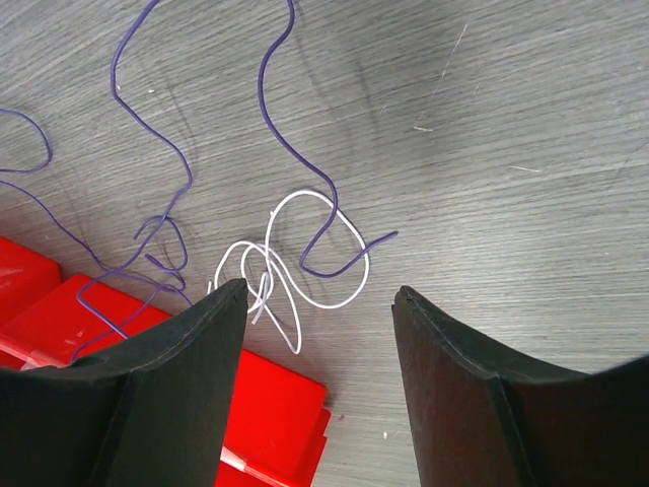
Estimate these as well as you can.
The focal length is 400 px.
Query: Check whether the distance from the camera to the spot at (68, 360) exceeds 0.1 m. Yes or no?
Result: Yes.
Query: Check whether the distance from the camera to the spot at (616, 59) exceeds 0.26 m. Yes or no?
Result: No.
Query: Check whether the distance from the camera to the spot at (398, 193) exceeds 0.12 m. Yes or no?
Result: Yes.
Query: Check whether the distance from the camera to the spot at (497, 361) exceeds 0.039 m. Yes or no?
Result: Yes.
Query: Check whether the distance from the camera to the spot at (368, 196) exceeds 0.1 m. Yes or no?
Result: Yes.
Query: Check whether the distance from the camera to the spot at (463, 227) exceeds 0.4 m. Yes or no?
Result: No.
